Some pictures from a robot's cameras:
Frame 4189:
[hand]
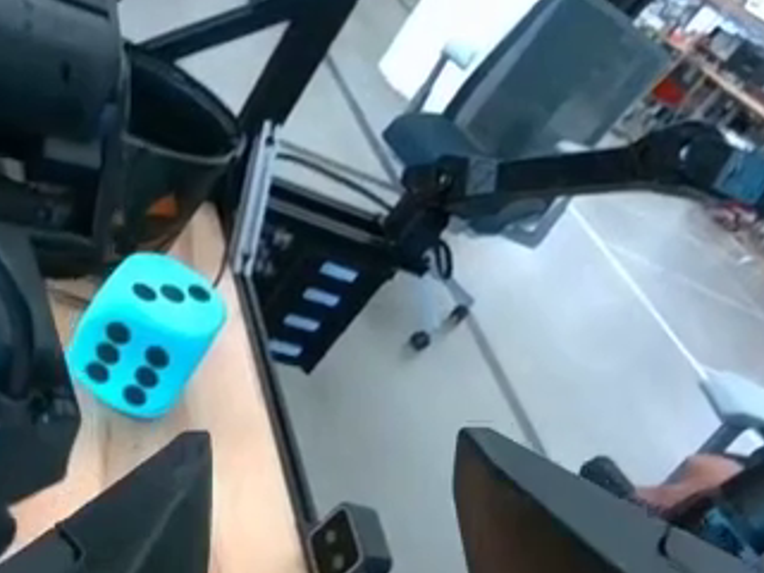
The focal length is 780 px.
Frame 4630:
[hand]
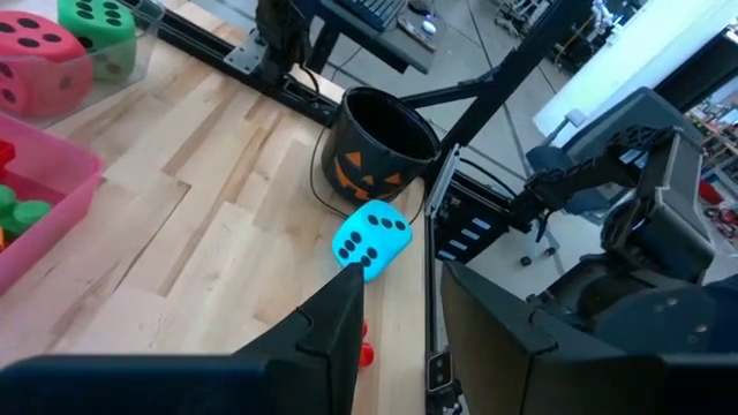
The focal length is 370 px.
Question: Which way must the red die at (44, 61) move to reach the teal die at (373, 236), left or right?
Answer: right

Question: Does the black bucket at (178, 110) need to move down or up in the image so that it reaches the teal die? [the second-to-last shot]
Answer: down

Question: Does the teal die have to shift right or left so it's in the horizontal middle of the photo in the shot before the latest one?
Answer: right

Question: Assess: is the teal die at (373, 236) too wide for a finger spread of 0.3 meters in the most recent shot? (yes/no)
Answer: No.

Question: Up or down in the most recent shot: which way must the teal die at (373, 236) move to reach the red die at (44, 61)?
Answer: up

